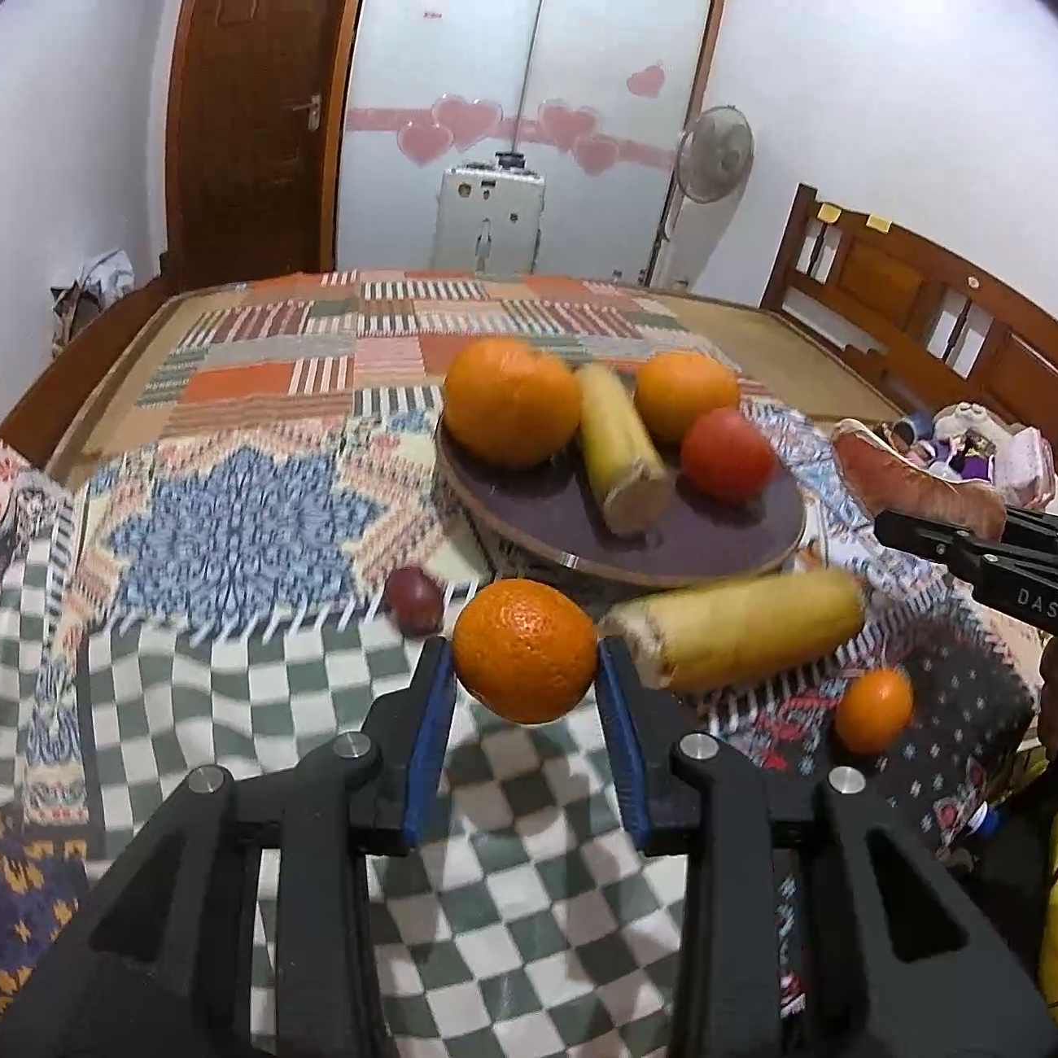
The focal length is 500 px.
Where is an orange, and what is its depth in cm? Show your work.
Position in the image: (526, 649)
Opposite edges: (462, 609), (587, 692)
Span in pixels = √((587 - 462)² + (692 - 609)²) = 150 px
Physical span ≈ 3.5 cm
Depth = focal length × physical span / span in pixels = 500 × 3.5 / 150 = 11.7 cm
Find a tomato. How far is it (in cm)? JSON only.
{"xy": [727, 454], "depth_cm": 22.5}
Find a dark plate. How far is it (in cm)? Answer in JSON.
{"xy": [577, 522], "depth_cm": 22.5}
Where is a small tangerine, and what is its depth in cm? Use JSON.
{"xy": [874, 709], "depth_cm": 14.1}
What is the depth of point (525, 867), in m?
0.120
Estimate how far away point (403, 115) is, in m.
1.407
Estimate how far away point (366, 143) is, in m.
1.450
